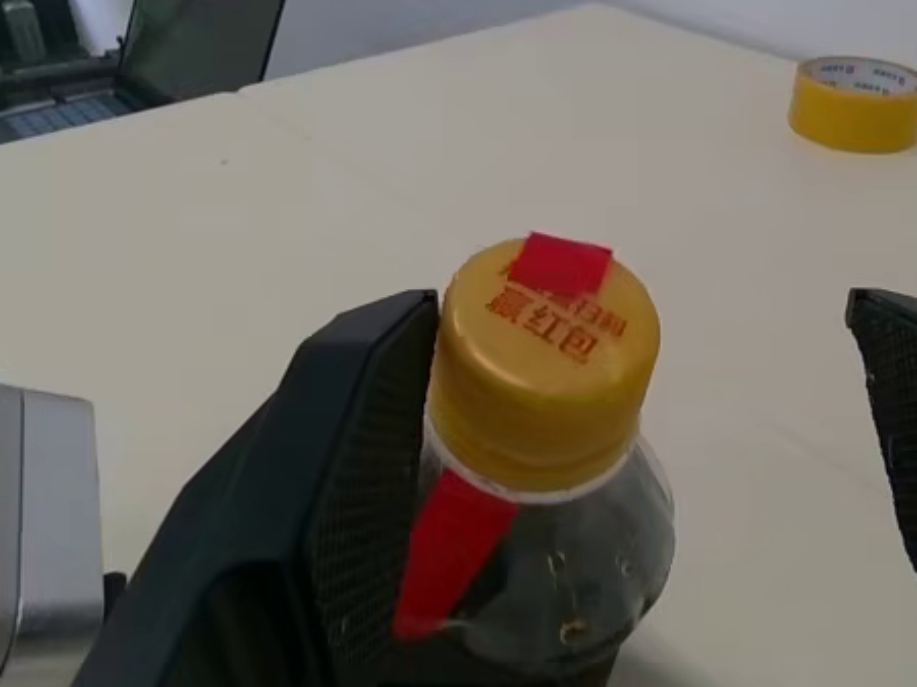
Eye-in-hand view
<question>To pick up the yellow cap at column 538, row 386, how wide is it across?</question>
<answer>1.0 in.</answer>
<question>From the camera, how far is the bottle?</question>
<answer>3.9 in.</answer>
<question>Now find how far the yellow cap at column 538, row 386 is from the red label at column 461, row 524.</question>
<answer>1.1 in.</answer>
